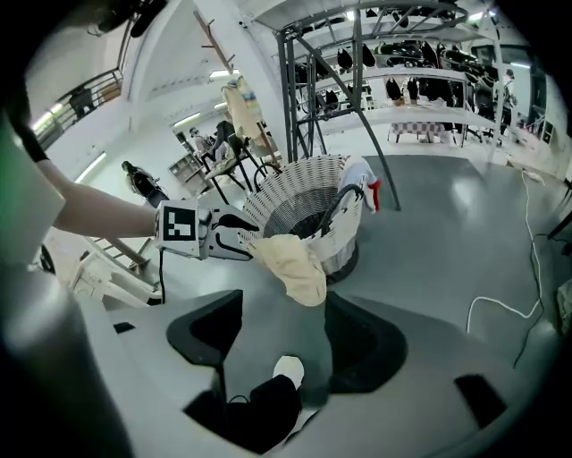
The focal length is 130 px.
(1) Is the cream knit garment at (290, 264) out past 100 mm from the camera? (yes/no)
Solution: Yes
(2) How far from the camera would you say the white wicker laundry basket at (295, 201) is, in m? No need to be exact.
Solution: 0.62 m
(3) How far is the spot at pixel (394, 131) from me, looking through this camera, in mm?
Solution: 1262 mm
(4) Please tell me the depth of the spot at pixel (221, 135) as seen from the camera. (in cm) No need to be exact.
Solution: 113 cm
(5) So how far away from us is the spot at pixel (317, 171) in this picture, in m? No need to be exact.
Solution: 0.52 m
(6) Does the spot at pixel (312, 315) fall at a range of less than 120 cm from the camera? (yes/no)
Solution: Yes
